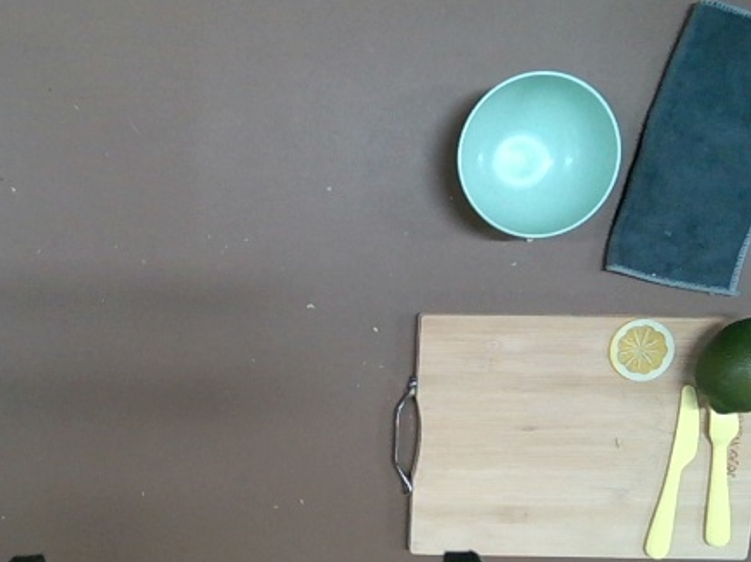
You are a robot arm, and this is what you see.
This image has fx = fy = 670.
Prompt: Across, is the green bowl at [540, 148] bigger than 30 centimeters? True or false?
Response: False

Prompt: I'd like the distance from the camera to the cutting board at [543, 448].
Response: About 63.0 centimeters

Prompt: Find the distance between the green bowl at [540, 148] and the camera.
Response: About 58.4 centimeters

